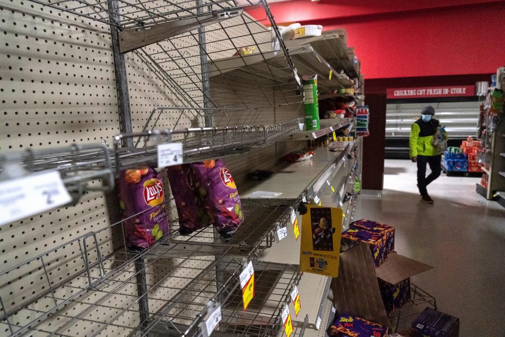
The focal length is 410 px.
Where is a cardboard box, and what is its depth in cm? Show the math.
Pixel: (358, 287)
Endpoints: (349, 249), (367, 319)
Size in the image = √((367 - 349)² + (319 - 249)²) = 72 px
Actual size ≈ 49.3 cm
Depth = focal length · actual size / size in the image = 410 · 49.3 / 72 = 280.7 cm
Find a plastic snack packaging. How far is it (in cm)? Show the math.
Pixel: (143, 206)
Endpoints: (138, 169), (147, 246)
Size in the image = √((147 - 138)² + (246 - 169)²) = 78 px
Actual size ≈ 27.7 cm
Depth = focal length · actual size / size in the image = 410 · 27.7 / 78 = 145.6 cm
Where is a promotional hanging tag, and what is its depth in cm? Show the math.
Pixel: (321, 240)
Endpoints: (319, 274), (322, 207)
Size in the image = √((322 - 319)² + (274 - 207)²) = 67 px
Actual size ≈ 32.1 cm
Depth = focal length · actual size / size in the image = 410 · 32.1 / 67 = 196.4 cm
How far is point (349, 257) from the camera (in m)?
2.84
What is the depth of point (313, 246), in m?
1.95
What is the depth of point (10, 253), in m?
1.23
